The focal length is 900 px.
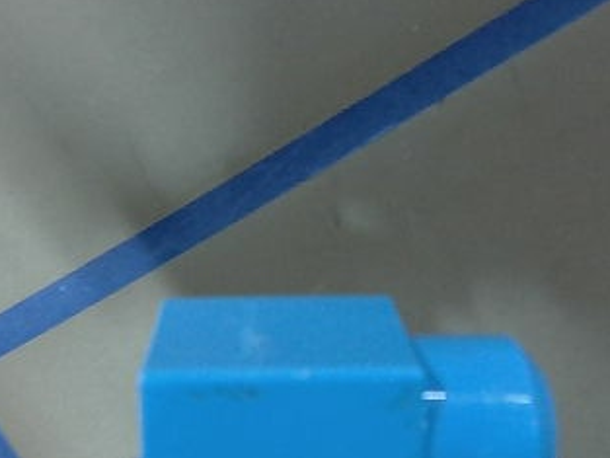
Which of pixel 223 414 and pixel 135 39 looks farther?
pixel 135 39

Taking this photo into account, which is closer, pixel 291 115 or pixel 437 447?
pixel 437 447

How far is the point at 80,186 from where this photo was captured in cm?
22.2

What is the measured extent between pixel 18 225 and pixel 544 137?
0.131 metres

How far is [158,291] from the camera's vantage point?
22.8 centimetres

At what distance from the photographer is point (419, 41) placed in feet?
0.693

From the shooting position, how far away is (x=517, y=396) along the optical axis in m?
0.127

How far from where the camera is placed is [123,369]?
23.3 centimetres

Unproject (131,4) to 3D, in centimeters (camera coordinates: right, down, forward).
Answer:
(-4.1, -5.3, 21.1)

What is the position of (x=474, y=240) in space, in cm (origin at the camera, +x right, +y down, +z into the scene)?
(4.1, 0.3, 22.3)

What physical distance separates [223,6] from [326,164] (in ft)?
0.148

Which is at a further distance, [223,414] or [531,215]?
[531,215]

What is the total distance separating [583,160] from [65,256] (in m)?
0.129

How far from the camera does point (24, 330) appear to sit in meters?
0.231

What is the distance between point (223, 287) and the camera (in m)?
0.227

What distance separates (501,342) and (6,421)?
15.2 centimetres

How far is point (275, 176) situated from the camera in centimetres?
22.0

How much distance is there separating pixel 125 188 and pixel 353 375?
0.391 feet

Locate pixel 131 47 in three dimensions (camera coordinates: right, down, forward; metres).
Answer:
(-0.042, -0.043, 0.213)

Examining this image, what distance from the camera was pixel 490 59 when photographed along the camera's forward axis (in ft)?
0.695

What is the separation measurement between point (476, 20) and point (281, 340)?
0.113 m
